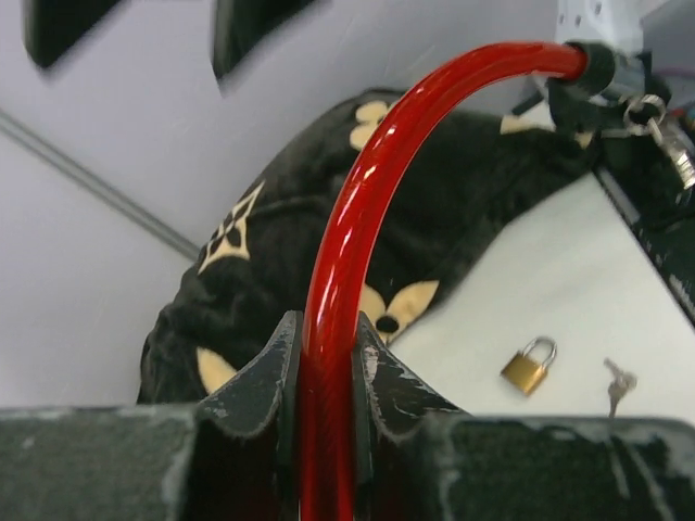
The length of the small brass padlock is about six centimetres.
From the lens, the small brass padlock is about forty-six centimetres away.
